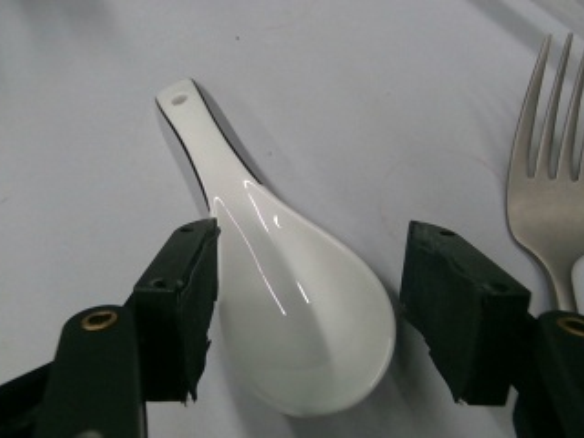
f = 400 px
(1) Give the 3D distance separating the white ceramic spoon at (287, 292) and point (380, 95). A rough figure will do.
Solution: ~3 inches
(2) Between the steel fork at (555, 196) and the white ceramic spoon at (287, 292), which is further from where the shot was taken?
Solution: The steel fork
(3) How far back from the lens is point (356, 417)? A rough figure will do.
Solution: ~4 inches
(4) Estimate the true distance between the steel fork at (555, 196) and point (519, 380). A rough figure will do.
Solution: ~3 inches
(5) What's the range from the camera to point (528, 168)? A rough figure will do.
Solution: ~5 inches
(6) Need the farther of point (519, 380) and point (331, 320) from the camera.
Solution: Point (331, 320)
(7) Which one is closer up, point (387, 380) or point (380, 95)?
Solution: Point (387, 380)
